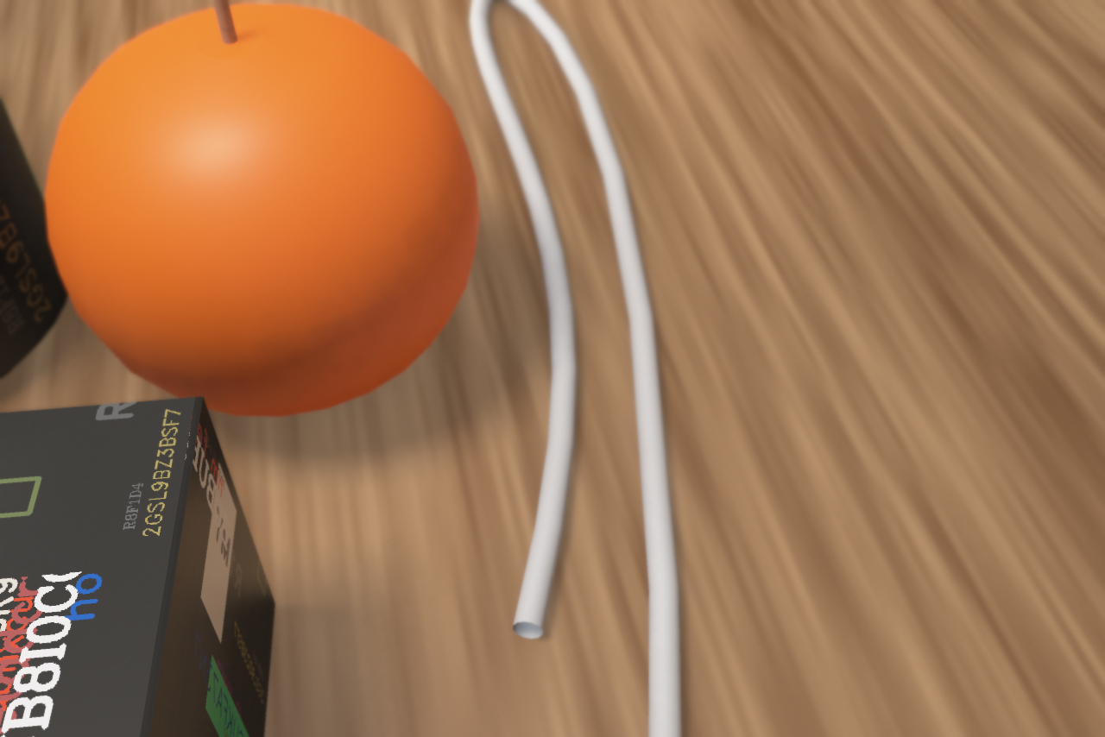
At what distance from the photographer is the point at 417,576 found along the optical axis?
0.667 feet

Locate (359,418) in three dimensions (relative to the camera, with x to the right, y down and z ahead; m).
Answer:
(-0.039, 0.010, 0.230)

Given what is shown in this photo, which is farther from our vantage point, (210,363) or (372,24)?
(372,24)

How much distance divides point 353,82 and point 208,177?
3.0 cm

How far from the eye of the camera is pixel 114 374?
239mm

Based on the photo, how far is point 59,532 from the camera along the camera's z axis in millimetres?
143

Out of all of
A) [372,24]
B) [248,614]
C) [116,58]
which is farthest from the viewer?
[372,24]

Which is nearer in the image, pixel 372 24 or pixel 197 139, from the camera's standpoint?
pixel 197 139

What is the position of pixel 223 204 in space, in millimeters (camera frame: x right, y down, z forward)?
(-52, -26, 179)

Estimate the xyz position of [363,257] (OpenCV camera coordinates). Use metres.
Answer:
(-0.031, -0.018, 0.188)

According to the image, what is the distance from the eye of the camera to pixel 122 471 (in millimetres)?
150

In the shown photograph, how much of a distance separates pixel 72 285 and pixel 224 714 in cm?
8.2

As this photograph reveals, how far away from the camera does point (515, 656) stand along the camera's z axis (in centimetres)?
19.2

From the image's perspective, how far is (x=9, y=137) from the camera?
0.223 meters

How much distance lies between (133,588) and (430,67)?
216 mm

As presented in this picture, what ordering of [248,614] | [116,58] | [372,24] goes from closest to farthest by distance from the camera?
[248,614] → [116,58] → [372,24]

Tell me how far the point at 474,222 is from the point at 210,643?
9.4cm

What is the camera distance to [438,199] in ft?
0.648

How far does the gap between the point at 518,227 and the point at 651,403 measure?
0.223ft

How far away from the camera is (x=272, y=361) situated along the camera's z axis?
192 millimetres

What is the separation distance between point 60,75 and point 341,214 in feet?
0.597

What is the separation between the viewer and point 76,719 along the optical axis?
12.6cm
